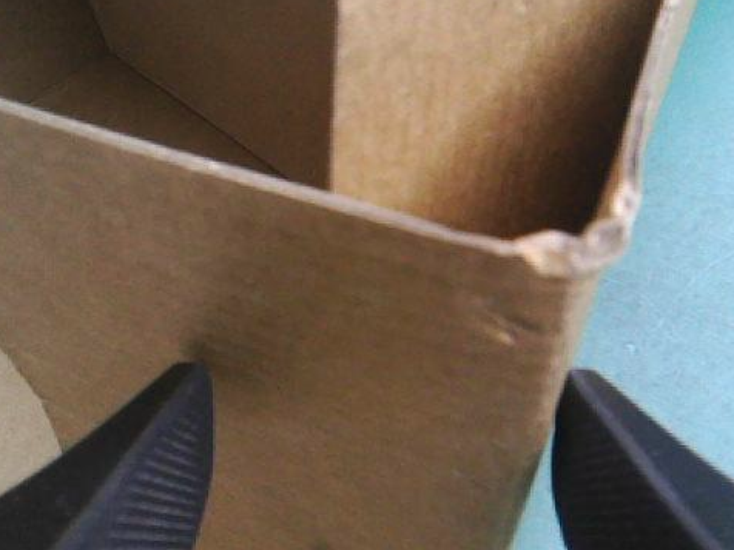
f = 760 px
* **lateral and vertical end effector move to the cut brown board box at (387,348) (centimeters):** 0.1 to the right, then 2.0 up
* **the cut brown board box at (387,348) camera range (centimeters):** 10.4
